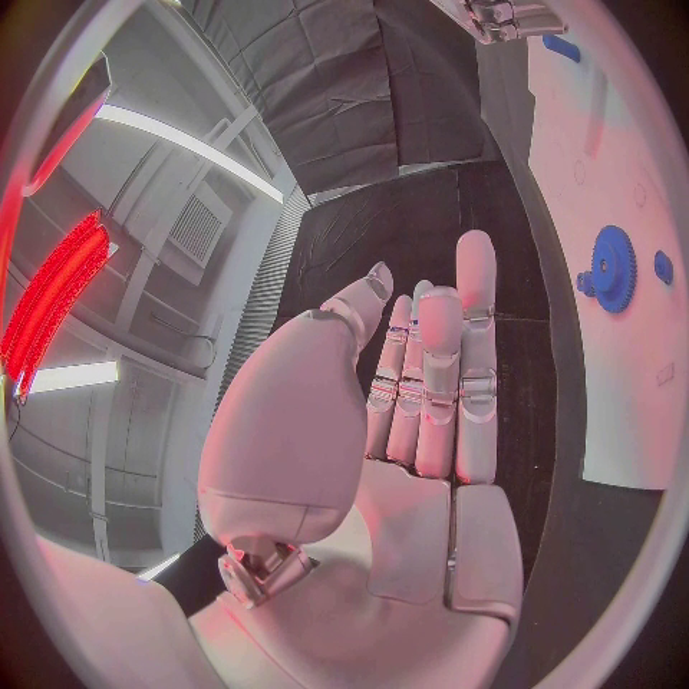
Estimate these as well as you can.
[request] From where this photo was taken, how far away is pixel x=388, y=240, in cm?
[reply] 91.1
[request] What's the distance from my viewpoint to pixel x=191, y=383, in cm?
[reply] 136.3
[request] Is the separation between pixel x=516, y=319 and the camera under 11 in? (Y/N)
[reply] N
